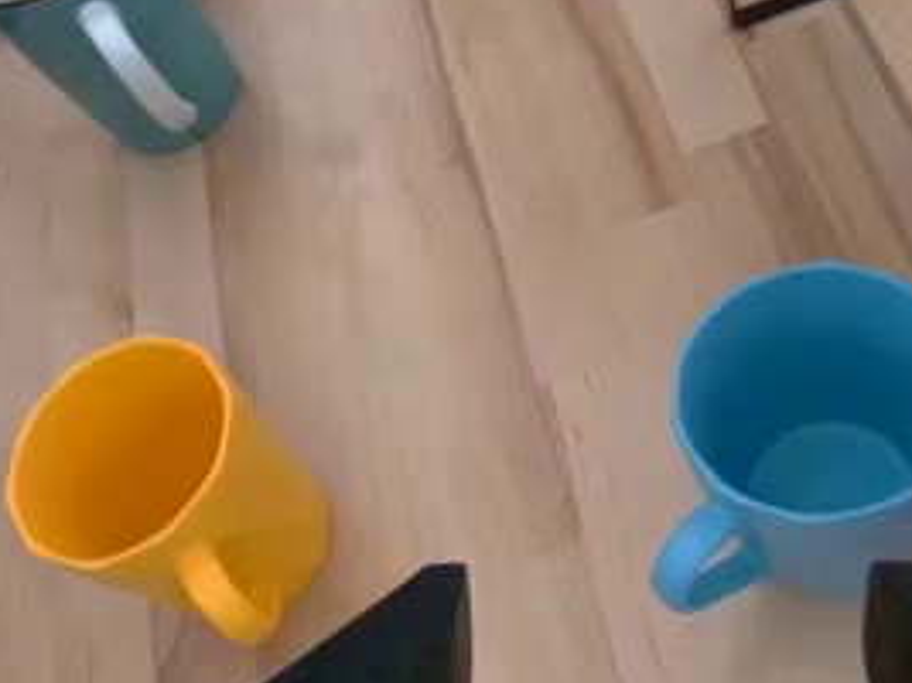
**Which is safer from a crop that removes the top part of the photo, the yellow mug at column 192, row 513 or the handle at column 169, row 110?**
the yellow mug

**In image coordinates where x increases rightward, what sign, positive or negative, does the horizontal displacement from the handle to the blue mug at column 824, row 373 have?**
positive

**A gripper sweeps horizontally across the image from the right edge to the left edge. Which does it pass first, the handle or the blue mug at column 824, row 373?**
the blue mug

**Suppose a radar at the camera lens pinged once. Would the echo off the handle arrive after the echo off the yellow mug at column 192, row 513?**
yes

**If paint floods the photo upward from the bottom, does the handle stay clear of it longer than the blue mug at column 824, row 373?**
yes

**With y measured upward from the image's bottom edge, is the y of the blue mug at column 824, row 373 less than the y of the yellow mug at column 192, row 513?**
no

